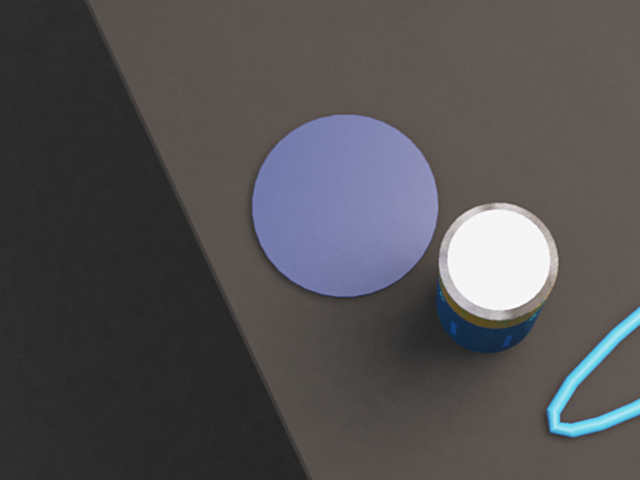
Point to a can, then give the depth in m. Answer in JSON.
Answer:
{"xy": [494, 276], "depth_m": 0.771}

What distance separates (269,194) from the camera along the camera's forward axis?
3.006 ft

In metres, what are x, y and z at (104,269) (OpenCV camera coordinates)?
(-0.195, 0.027, 1.572)

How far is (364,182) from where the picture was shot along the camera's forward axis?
91.5 cm

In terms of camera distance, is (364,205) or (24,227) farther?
(24,227)

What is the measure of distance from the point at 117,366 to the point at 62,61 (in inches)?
11.42

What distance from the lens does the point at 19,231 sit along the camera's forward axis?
1583 millimetres

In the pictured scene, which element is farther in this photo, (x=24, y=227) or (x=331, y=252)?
(x=24, y=227)

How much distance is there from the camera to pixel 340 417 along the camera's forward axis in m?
0.90

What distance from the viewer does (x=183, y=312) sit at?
5.120ft

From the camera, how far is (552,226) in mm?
909

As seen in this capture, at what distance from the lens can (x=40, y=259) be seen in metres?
1.58

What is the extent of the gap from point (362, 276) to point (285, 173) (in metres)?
0.07

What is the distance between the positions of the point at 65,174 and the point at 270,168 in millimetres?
703

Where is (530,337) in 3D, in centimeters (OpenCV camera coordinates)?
(10.9, 5.1, 89.9)

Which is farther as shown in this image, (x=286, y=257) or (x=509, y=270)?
(x=286, y=257)

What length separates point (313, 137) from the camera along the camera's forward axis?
0.92 meters

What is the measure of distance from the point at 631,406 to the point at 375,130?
0.20 metres
